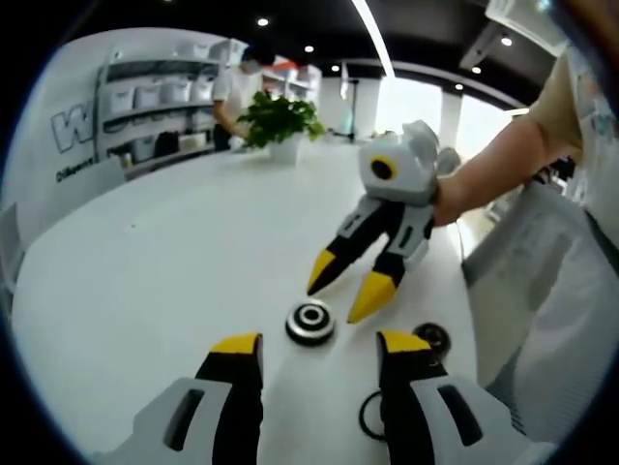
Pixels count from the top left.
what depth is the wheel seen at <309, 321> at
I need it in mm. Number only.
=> 161
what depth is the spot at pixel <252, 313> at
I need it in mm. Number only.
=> 185
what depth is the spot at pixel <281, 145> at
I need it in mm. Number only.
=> 752
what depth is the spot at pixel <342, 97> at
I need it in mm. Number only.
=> 1752
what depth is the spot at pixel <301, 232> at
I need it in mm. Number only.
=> 324
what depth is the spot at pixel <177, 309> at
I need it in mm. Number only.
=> 172
